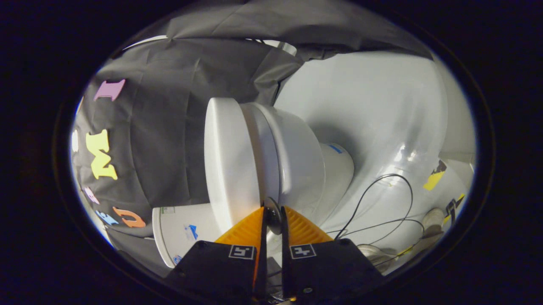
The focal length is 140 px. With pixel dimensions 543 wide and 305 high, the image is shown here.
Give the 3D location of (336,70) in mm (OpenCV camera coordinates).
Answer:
(288, -454, 472)

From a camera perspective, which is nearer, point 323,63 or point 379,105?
point 379,105

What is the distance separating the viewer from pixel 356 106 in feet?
1.408

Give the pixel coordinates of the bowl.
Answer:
[299,163]

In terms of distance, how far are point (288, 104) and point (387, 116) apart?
1.853ft

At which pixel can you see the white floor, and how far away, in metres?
(373, 110), 0.369 metres

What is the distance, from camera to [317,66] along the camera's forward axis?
56.1 centimetres

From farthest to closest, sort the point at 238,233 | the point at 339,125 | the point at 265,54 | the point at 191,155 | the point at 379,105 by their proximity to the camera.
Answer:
1. the point at 191,155
2. the point at 265,54
3. the point at 339,125
4. the point at 379,105
5. the point at 238,233

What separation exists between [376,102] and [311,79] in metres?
0.394

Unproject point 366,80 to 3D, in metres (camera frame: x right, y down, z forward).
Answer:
(0.358, -0.334, 0.365)

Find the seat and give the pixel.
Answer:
(265, 156)

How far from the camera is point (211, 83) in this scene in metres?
0.665

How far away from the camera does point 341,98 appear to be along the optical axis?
0.479 m

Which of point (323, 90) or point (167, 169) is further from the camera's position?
point (167, 169)

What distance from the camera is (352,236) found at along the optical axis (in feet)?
1.214

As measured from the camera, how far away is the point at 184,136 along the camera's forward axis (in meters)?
0.757

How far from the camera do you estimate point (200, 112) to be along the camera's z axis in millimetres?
750

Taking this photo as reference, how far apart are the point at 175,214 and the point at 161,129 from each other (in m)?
0.610

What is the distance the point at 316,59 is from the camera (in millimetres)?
554

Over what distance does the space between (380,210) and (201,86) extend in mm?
1118
